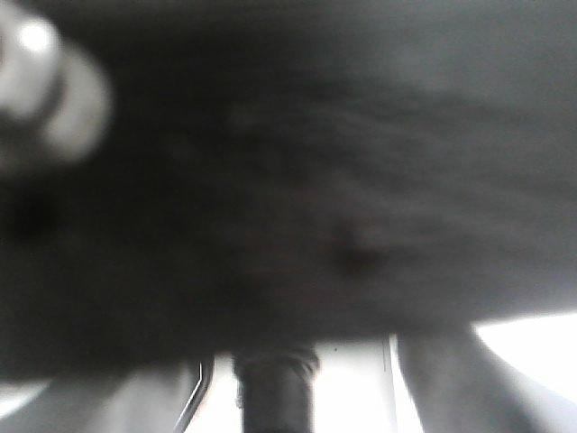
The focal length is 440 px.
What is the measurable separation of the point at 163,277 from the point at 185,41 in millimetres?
46

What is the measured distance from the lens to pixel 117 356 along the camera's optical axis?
0.269ft

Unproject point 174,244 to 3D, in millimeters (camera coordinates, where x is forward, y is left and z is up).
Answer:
(85, 21, -7)

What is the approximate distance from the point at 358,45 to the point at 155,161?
0.046 metres

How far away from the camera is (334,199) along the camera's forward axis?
87 millimetres

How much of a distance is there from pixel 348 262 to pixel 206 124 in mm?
39

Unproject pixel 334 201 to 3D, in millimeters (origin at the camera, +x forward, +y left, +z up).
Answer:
(87, -10, 1)

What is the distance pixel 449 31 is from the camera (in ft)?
0.300

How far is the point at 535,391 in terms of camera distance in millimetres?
67

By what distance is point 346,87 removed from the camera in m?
0.089

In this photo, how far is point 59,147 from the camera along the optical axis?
0.085 m

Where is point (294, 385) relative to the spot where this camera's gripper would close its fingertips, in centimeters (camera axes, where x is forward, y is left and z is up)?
(-3.3, 0.1, -0.2)

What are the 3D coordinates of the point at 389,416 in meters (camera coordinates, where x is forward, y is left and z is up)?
(0.076, -0.018, -0.036)

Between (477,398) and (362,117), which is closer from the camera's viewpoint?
(477,398)

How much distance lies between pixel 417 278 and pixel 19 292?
76mm

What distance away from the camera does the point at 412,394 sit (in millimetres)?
69

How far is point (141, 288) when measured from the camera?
0.276 feet

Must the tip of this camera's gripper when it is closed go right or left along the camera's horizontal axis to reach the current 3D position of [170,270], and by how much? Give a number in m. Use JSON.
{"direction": "left", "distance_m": 0.025}

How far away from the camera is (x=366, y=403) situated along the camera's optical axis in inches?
3.74

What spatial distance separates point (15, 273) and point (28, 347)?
14 millimetres

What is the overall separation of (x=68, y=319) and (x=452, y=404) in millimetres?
68

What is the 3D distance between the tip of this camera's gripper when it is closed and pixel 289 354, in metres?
0.032
